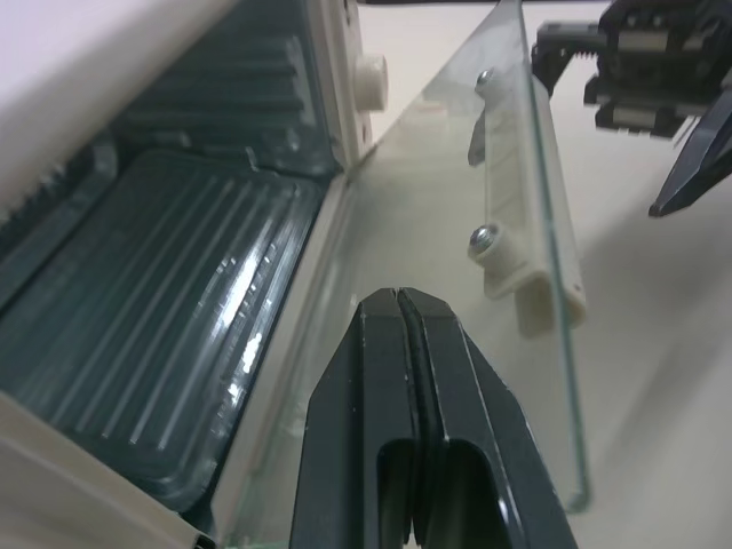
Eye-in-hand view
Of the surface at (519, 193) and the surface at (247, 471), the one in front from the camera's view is the surface at (519, 193).
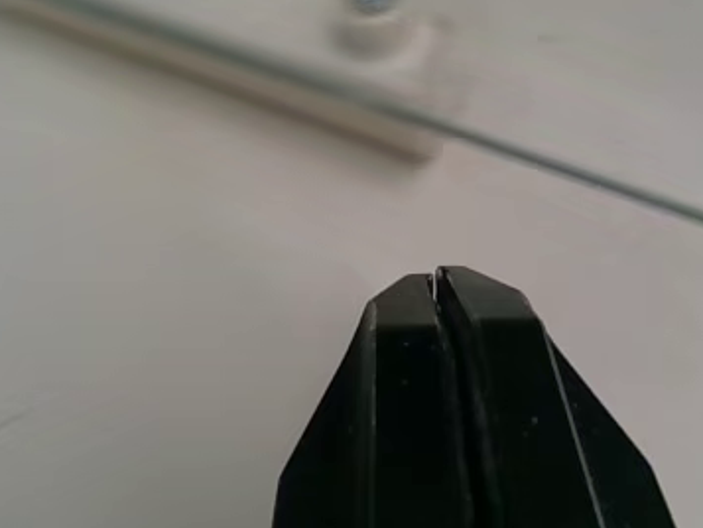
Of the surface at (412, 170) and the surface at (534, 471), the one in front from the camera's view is the surface at (534, 471).
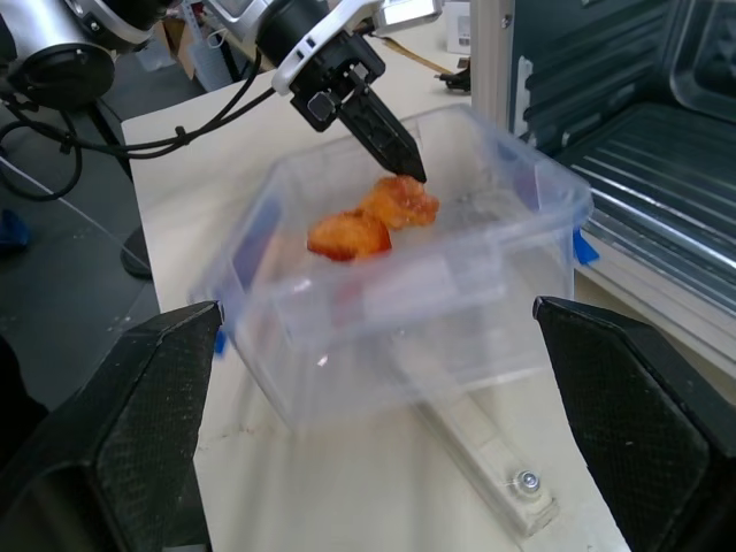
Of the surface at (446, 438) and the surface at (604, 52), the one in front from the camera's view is the surface at (446, 438).
